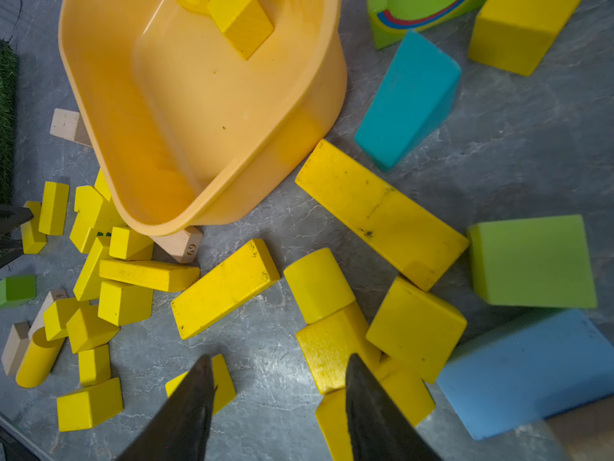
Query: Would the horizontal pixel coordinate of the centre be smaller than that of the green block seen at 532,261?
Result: yes
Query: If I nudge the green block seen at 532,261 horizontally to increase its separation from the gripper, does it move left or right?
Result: right
